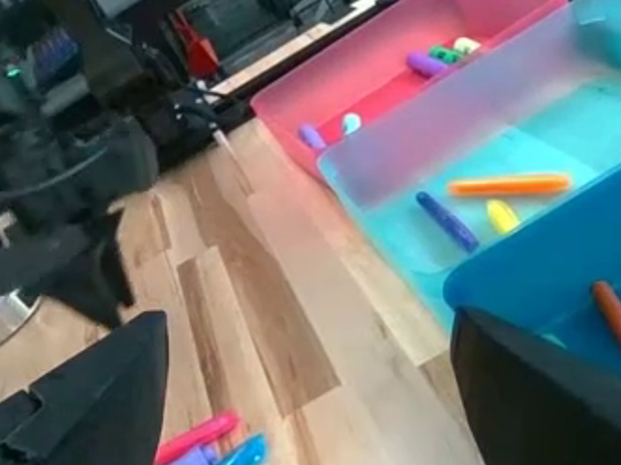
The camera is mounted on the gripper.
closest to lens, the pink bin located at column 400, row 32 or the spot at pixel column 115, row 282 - The spot at pixel column 115, row 282.
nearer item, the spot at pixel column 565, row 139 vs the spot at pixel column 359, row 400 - The spot at pixel column 359, row 400.
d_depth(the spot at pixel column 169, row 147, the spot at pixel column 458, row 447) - 42.4 cm.
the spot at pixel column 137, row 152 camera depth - 41.3 cm.
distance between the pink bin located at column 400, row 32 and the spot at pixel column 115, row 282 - 40.1 cm.
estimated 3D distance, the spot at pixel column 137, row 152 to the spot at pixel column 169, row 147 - 33.9 cm.
